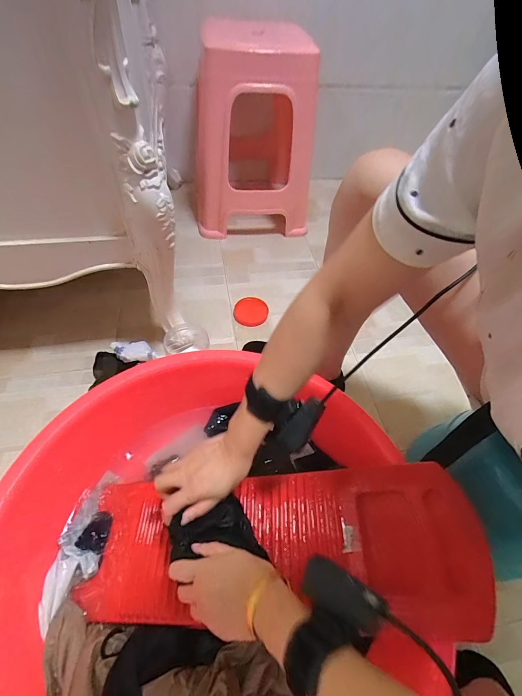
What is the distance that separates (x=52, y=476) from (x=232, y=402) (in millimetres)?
319

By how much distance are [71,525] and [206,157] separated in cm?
94.4

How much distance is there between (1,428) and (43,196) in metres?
0.488

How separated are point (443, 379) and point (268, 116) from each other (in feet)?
3.089

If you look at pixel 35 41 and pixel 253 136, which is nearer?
pixel 35 41

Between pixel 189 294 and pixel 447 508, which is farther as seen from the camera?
pixel 189 294

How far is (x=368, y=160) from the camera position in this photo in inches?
16.19

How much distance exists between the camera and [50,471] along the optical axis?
0.499 m

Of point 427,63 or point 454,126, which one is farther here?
point 427,63

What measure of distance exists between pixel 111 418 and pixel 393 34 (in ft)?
4.908

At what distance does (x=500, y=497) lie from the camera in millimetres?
520

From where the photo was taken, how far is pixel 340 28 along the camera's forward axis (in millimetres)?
1010

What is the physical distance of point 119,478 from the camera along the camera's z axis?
57.9cm

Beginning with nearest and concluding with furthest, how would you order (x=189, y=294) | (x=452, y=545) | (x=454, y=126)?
(x=454, y=126), (x=452, y=545), (x=189, y=294)

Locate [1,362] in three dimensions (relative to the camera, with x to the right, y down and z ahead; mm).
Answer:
(-625, 34, 782)

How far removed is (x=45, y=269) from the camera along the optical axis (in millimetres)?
613

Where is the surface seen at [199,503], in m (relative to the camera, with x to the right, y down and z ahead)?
(-0.079, 0.199, 0.415)

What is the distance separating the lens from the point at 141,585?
1.517 feet

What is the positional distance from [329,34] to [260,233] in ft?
1.981

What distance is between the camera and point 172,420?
0.648 m

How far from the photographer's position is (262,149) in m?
1.160

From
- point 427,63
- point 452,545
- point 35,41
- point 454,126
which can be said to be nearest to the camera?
point 454,126

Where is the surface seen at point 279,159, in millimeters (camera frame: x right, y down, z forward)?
(73, -735, 1269)
